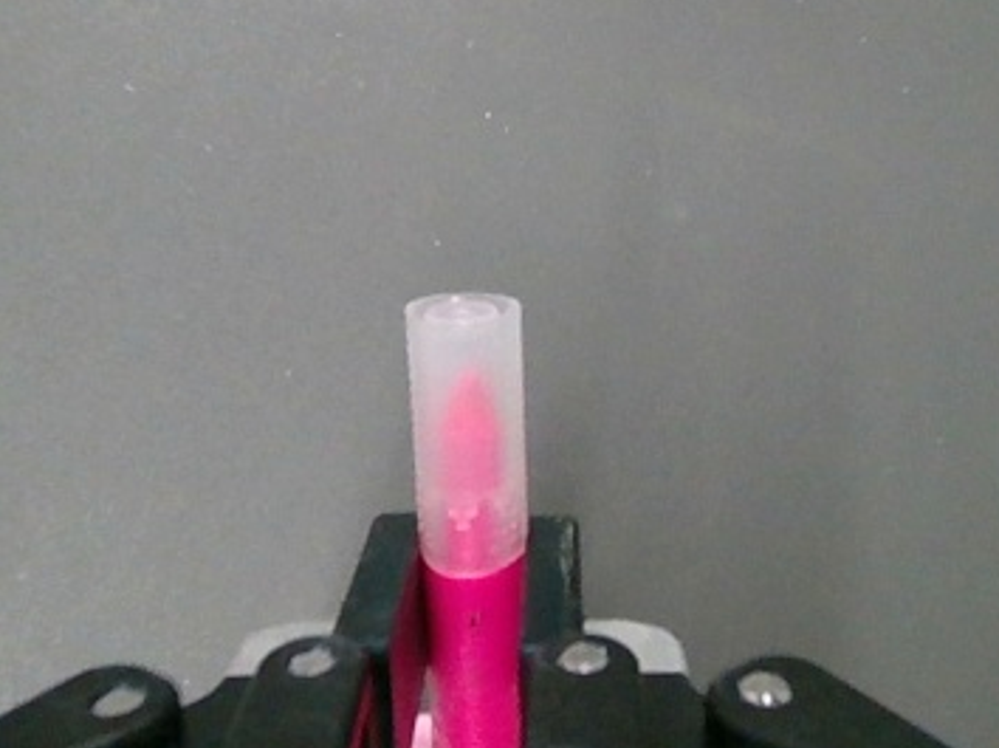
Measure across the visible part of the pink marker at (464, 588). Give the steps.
Actual span: about 1.3 cm
Edge pixels: (427, 590), (523, 586)
Span in the image = sqrt((523 - 427)^2 + (590 - 586)^2) = 96 px
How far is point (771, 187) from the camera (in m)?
0.38
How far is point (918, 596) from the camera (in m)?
0.33
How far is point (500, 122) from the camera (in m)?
0.37
